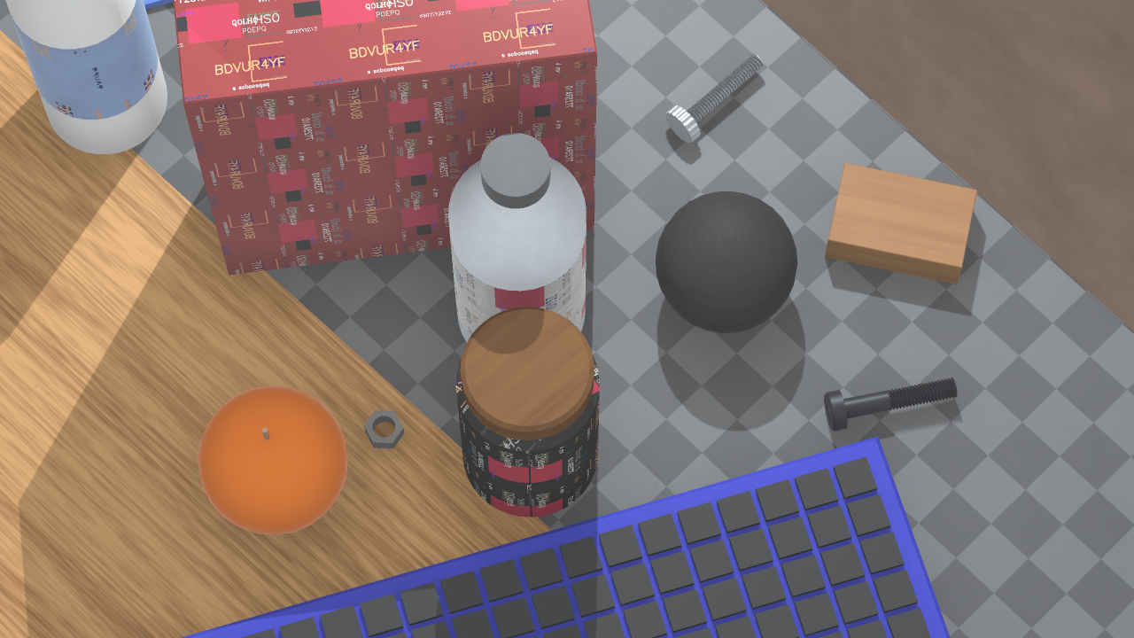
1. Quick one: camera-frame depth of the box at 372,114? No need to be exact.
1.4 meters
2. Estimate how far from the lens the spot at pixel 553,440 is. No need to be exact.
1.4 meters
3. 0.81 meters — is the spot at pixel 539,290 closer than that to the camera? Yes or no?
no
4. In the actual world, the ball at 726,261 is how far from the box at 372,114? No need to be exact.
0.2 meters
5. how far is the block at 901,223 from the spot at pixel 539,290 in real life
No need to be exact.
0.2 meters
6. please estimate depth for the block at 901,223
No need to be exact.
1.5 meters
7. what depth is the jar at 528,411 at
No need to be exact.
1.4 meters
